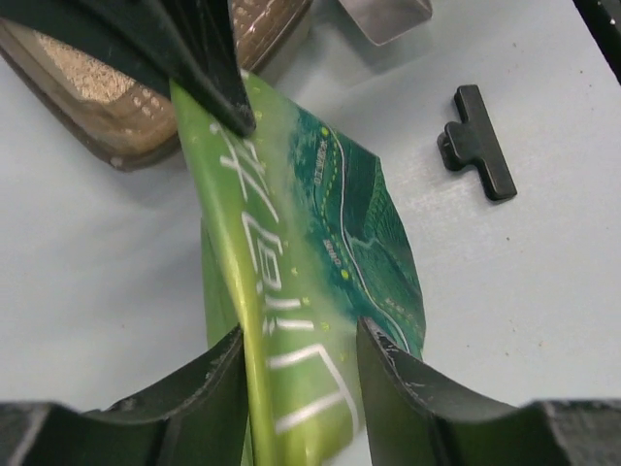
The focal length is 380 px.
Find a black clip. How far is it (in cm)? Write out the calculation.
Position in the image: (467, 143)
Edges: (443, 158), (495, 138)
Span in the image = sqrt((495 - 443)^2 + (158 - 138)^2) = 56 px
Actual span ≈ 4.1 cm
Distance from the camera = focal length * actual span / span in the image = 380 * 4.1 / 56 = 27.8 cm
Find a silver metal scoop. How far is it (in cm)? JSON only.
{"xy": [382, 19], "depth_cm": 33.2}
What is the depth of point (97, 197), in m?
0.384
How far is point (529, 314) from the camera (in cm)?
28.0
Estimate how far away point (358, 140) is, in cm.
32.9
